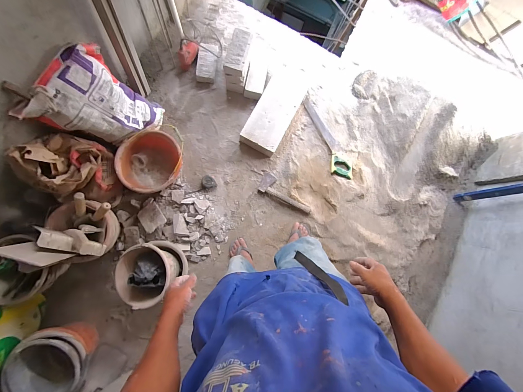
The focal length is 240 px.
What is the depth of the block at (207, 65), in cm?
129.8
